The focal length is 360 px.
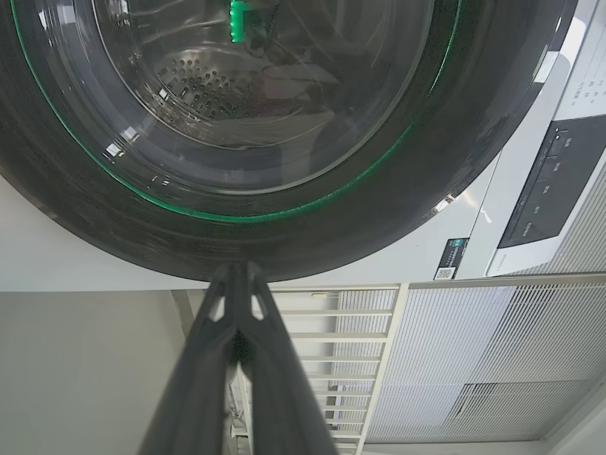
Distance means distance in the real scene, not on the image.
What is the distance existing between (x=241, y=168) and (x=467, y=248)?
284 mm

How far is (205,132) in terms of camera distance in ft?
1.182

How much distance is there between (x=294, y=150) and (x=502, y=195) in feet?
0.752

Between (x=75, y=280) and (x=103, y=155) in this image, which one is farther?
(x=75, y=280)

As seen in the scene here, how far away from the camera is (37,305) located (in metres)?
0.662

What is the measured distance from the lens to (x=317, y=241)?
38.0 centimetres

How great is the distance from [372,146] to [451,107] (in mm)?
70

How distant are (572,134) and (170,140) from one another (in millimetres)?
398

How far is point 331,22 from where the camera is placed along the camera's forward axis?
32.3 centimetres

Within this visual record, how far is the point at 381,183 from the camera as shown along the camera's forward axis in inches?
14.04

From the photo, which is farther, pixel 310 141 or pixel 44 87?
pixel 310 141

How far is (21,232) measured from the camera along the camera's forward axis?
37.3 cm

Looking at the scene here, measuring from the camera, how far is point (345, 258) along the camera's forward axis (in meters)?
0.393

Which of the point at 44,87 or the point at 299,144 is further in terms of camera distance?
the point at 299,144

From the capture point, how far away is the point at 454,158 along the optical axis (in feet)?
1.083

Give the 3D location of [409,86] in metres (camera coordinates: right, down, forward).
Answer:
(0.092, -0.124, 0.329)

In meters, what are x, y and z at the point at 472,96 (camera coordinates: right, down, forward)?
(0.133, -0.105, 0.307)

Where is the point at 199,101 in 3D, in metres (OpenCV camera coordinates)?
(-0.104, -0.129, 0.352)

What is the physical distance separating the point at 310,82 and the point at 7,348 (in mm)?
688

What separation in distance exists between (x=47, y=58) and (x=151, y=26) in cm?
10.2

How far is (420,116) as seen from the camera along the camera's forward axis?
1.090 feet
